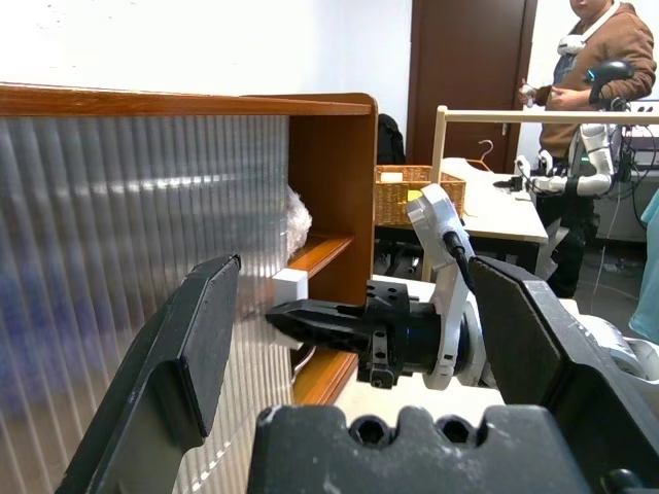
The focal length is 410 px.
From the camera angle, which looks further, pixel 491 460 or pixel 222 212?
pixel 222 212

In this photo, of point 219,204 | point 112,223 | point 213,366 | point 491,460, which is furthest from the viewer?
point 219,204

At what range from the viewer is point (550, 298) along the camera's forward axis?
0.083 meters

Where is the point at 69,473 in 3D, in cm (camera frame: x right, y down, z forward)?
(-3.8, 3.3, 5.9)

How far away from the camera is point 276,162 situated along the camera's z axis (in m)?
0.282

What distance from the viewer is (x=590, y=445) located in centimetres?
7.0

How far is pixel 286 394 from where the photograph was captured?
318mm

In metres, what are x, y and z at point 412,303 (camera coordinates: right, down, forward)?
(0.056, 0.037, 0.278)

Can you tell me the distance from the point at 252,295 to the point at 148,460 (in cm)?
19.6

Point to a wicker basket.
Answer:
(417, 190)

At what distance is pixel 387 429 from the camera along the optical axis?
2.45 inches

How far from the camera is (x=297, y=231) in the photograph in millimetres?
317

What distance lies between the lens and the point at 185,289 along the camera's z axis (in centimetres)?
8.5

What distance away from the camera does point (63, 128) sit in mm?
142

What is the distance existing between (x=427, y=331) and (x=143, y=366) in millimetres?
214

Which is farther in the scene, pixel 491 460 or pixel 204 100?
pixel 204 100

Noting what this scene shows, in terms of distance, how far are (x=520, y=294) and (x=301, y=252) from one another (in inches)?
12.64
